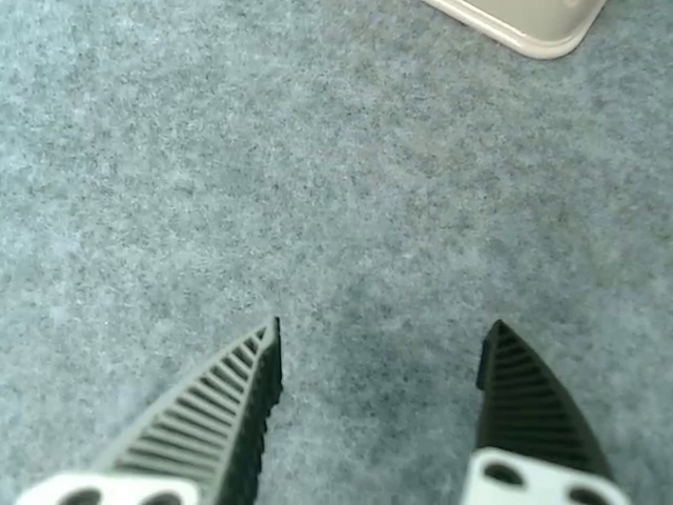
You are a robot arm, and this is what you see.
1. How far off is the basket seen at (526, 21) from the spot at (430, 322)? Use a full sentence.
The real-world distance between the spot at (430, 322) and the basket seen at (526, 21) is approximately 13.2 cm.
2. Please tell me the depth of the basket seen at (526, 21) as seen from the camera. Use a full sentence.
The camera's distance to the basket seen at (526, 21) comes out to 19.9 cm.
3. So how far away from us is the spot at (400, 267) in this picture? Use a full sentence.
From the viewpoint of this photo, the spot at (400, 267) is 18.3 cm away.
4. From where this photo was taken, how far away is the spot at (404, 163)? Use a full sentence.
Relative to the camera, the spot at (404, 163) sits at a depth of 19.4 cm.
5. So how far away from us is the spot at (351, 52) in this picture? Use a full sentence.
From the viewpoint of this photo, the spot at (351, 52) is 20.8 cm away.
6. So how far away from us is the spot at (430, 322) in this picture? Use a full sentence.
The spot at (430, 322) lies at roughly 17.7 cm from the camera.
7. How far is the spot at (533, 221) from where the picture was taken? Use a full sentence.
The picture puts the spot at (533, 221) at a depth of 18.7 cm.
8. How much distance separates the camera from the spot at (172, 84)? Use a full sentence.
The spot at (172, 84) has a depth from the camera of 20.5 cm.
